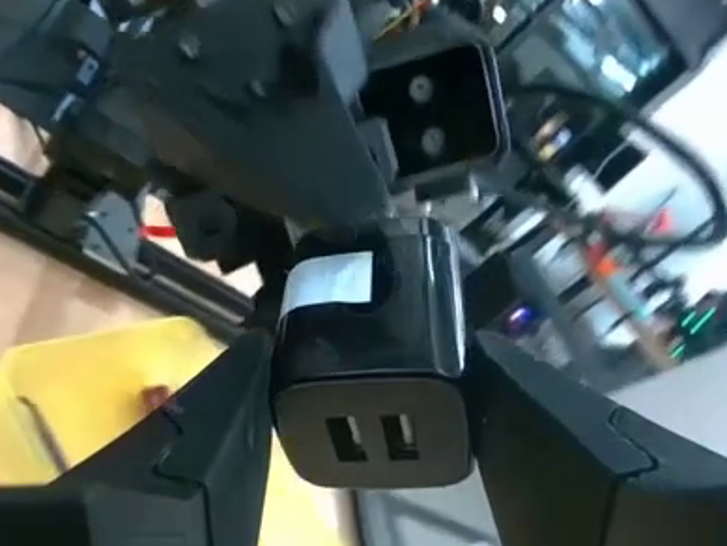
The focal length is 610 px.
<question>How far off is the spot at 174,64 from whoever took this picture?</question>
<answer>5 in</answer>
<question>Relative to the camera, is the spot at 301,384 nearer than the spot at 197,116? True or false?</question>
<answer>True</answer>
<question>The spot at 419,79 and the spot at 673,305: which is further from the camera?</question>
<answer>The spot at 673,305</answer>
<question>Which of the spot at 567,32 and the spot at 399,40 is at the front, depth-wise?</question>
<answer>The spot at 399,40</answer>
